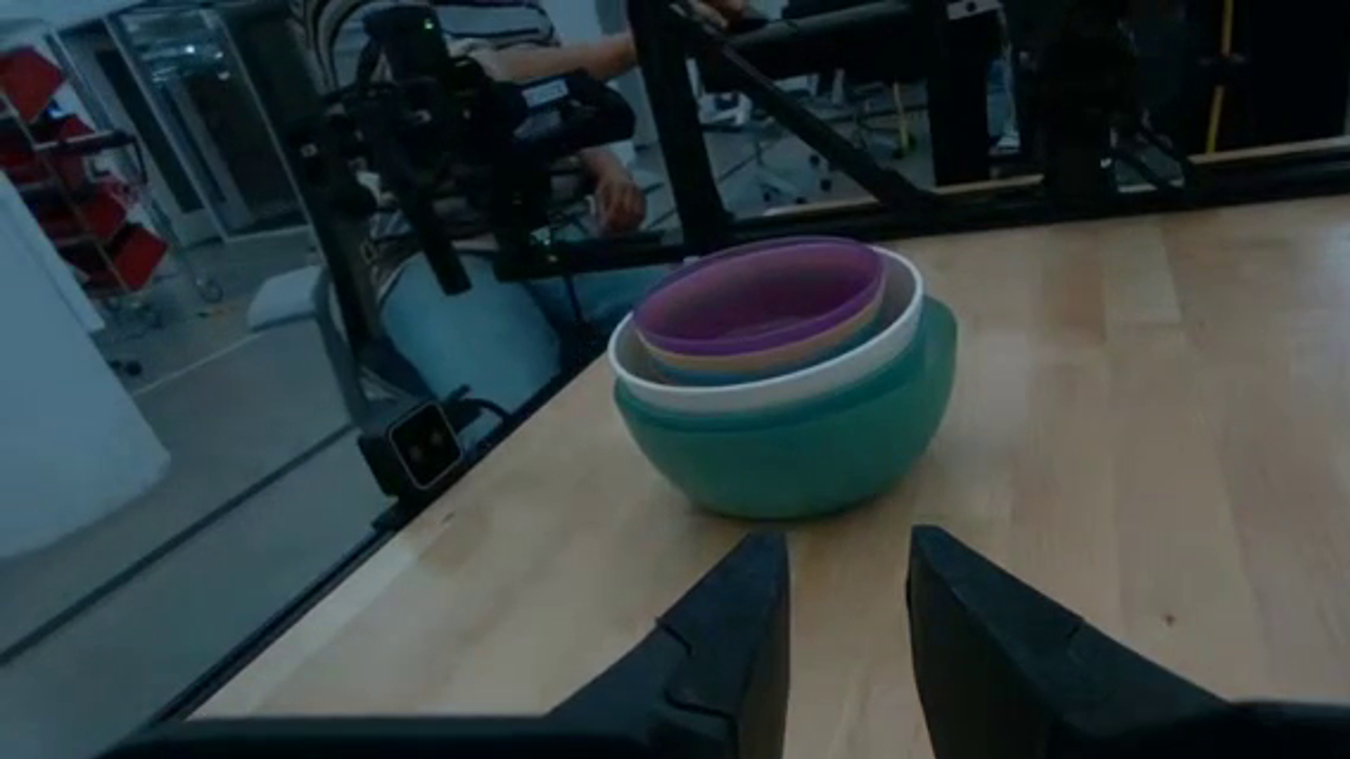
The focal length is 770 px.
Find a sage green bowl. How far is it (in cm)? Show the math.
Location: (793, 461)
Edges: (658, 466), (951, 386)
Apparent size = √((951 − 658)² + (466 − 386)²) = 304 px
True size ≈ 13.8 cm
Depth = focal length × true size ÷ apparent size = 770 × 13.8 ÷ 304 = 35.0 cm
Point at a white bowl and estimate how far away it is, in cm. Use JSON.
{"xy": [850, 366], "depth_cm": 30.7}
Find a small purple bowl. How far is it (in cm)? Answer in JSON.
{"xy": [767, 292], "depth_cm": 41.4}
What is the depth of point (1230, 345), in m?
0.43
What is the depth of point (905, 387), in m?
0.33
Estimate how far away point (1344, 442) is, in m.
0.34
